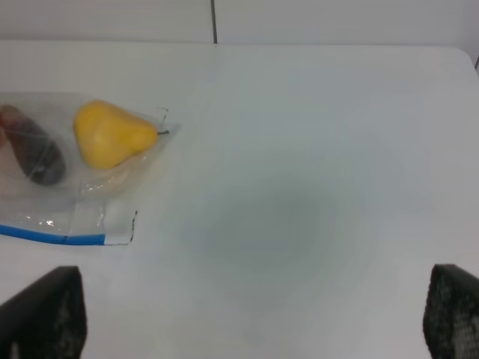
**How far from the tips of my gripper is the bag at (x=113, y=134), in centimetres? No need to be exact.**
~41 centimetres

